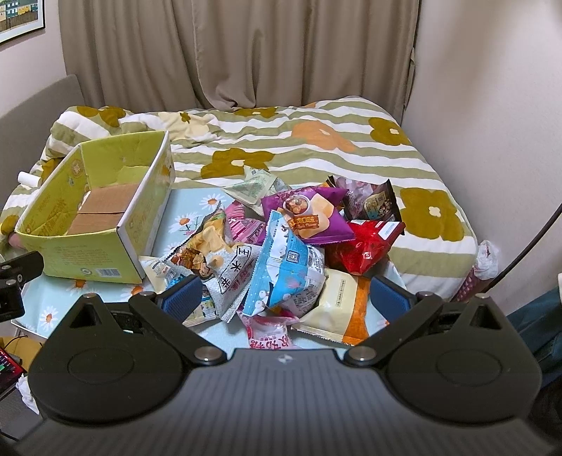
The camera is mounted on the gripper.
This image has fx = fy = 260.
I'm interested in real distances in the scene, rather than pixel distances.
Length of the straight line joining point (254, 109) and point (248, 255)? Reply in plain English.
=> I'd say 1.26 m.
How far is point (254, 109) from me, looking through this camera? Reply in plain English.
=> Roughly 1.38 m.
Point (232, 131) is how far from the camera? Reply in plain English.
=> Point (232, 131) sits about 1.16 m away.
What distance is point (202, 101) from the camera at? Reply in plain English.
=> 1.45 m or so.
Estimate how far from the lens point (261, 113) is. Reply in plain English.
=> Depth: 1.30 m.
